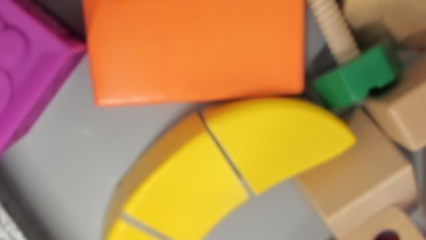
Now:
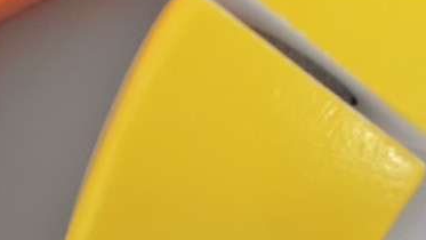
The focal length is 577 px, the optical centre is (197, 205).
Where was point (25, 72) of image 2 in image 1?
[136, 118]
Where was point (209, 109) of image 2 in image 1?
[200, 161]
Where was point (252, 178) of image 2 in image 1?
[204, 184]
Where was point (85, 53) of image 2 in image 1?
[160, 120]
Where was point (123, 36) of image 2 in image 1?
[176, 119]
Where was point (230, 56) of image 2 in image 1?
[210, 150]
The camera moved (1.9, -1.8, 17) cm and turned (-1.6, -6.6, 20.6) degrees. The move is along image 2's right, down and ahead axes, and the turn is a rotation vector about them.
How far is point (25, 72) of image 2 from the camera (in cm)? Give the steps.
Match in image 1: (136, 118)
Lens distortion: small
Corrected for the turn = (136, 118) rotated by (1.6, 6.6, -20.6) degrees = (172, 118)
Disparity in x = 172 - 25 = 147 px
Pixels from centre = 172 - 197 = -25 px
Depth = (focal length * move right - pixels from centre * move ahead) / disparity = (577 * 1.9 - (-25) * 17) / 147 = (1096.3 - (-425)) / 147 = 1521.3 / 147 = 10.3 cm
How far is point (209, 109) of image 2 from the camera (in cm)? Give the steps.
Match in image 1: (200, 161)
Lens distortion: small
Corrected for the turn = (200, 161) rotated by (1.6, 6.6, -20.6) degrees = (247, 135)
Disparity in x = 247 - 209 = 38 px
Pixels from centre = 247 - 197 = 50 px
Depth = (focal length * move right - pixels from centre * move ahead) / disparity = (577 * 1.9 - 50 * 17) / 38 = (1096.3 - 850) / 38 = 246.3 / 38 = 6.5 cm
